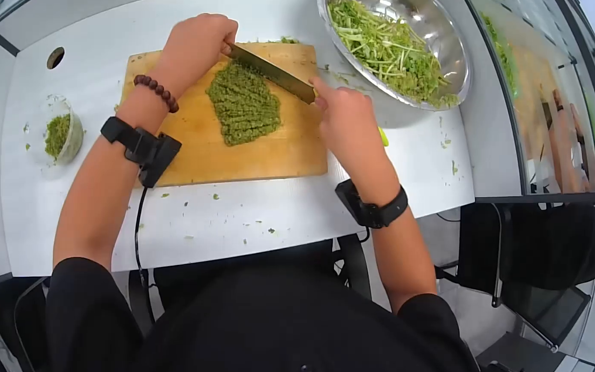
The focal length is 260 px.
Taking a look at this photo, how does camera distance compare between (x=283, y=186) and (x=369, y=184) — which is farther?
(x=283, y=186)

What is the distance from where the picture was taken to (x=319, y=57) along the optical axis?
423mm

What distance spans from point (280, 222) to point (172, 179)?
171 millimetres

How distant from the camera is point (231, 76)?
35.9 centimetres

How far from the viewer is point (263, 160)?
374 mm

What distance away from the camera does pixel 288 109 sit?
1.252ft

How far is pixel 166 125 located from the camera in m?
0.344

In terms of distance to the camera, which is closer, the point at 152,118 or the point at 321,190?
the point at 152,118

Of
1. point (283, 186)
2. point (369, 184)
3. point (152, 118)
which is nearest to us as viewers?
point (152, 118)

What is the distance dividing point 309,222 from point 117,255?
0.309 m

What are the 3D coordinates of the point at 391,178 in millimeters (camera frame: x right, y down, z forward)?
(116, -9, 312)

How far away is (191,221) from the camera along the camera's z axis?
0.360 metres

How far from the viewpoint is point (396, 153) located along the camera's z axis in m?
0.449

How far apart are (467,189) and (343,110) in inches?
14.62

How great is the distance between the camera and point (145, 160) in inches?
10.24

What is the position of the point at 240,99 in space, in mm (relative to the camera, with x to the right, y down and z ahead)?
(-82, -125, 362)

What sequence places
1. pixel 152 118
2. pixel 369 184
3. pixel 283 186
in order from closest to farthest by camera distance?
1. pixel 152 118
2. pixel 369 184
3. pixel 283 186

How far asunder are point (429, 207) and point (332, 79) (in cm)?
30.0

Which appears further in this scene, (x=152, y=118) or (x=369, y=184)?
(x=369, y=184)

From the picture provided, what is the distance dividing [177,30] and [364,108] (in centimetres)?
25.8

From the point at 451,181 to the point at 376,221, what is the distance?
0.268 m

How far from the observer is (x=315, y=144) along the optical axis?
15.41 inches

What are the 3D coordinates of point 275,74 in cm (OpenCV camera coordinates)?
(-3.2, -16.5, 36.6)
